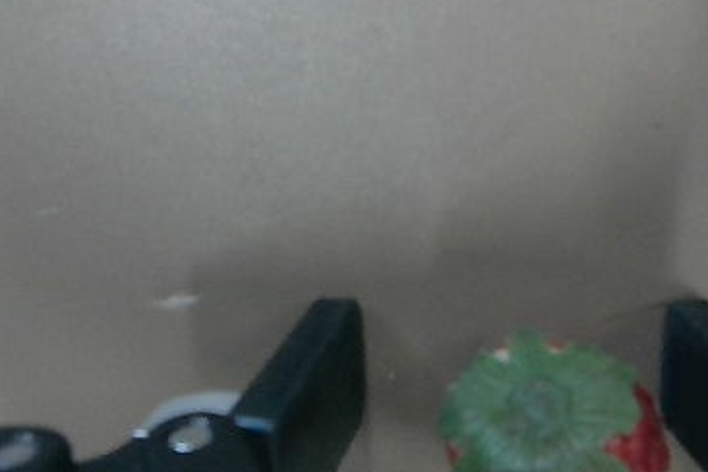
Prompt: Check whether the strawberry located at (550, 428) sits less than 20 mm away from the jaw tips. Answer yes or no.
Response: no

